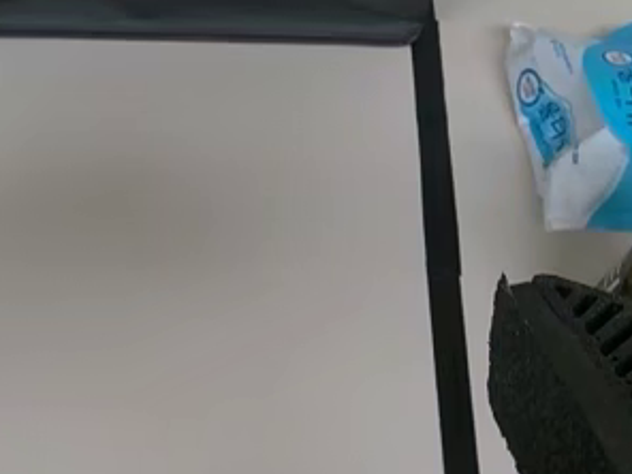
Q: Distance of the point at [370, 276] from the lens?
a: 0.120 m
b: 0.471 m
c: 0.931 m
d: 0.238 m
A: b
Q: What is the depth value of the point at [120, 428]?
a: 0.424 m
b: 0.137 m
c: 0.747 m
d: 0.241 m
A: a
Q: Need depth of the point at [396, 37] from the camera.
a: 0.535 m
b: 1.738 m
c: 0.793 m
d: 1.174 m
A: a
Q: Measure how much further back the point at [361, 112] is relative to the point at [154, 400].
a: 0.189 m
b: 0.086 m
A: b
